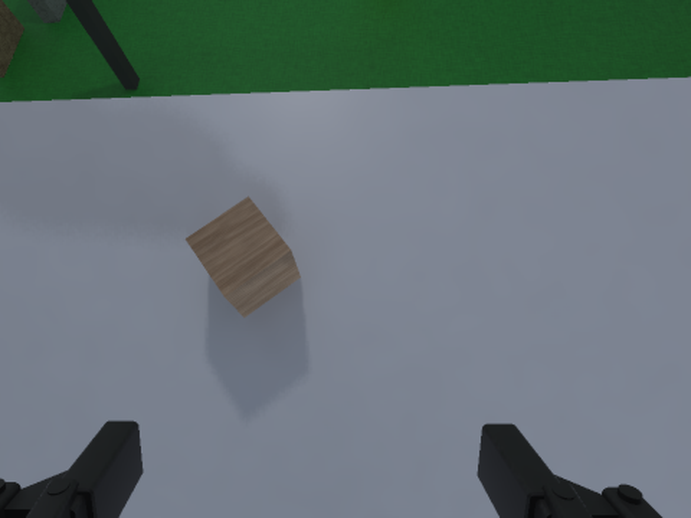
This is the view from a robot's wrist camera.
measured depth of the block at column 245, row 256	0.25 metres
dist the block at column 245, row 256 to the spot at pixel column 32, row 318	0.18 metres
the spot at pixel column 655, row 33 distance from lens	1.53 metres
